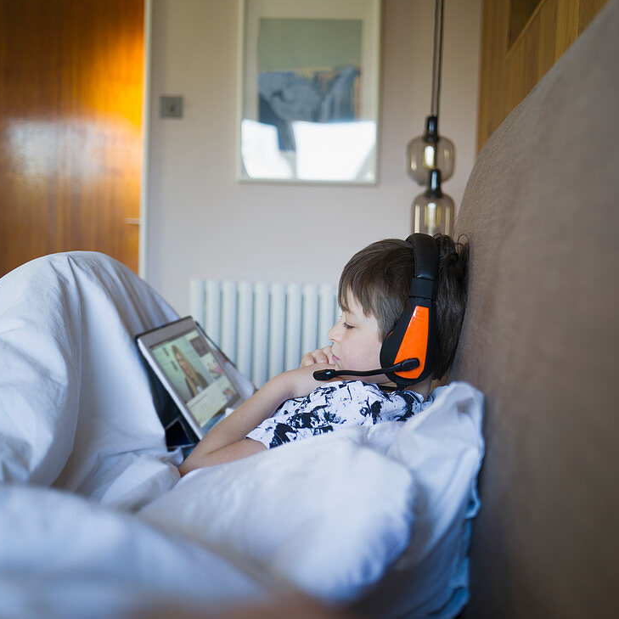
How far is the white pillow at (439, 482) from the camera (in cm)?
56.7
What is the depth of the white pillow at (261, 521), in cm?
45.3
